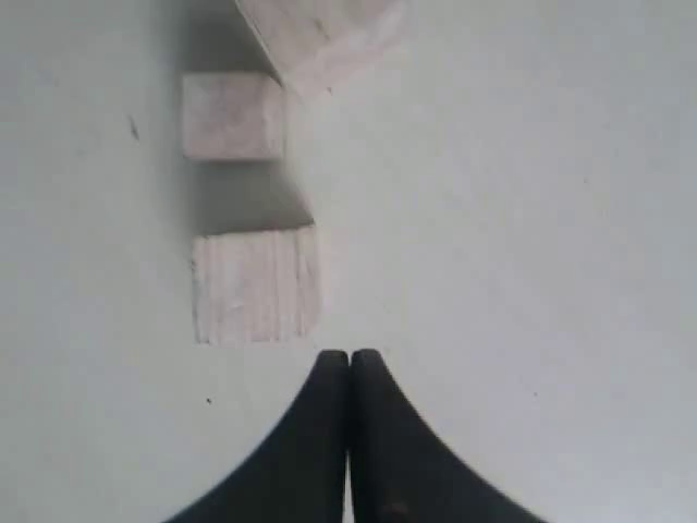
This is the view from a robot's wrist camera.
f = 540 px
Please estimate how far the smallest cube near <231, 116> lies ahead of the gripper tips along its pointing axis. About 14.4 cm along the axis.
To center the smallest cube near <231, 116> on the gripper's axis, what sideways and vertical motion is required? It's 5.0 cm left and 4.0 cm up in the gripper's frame.
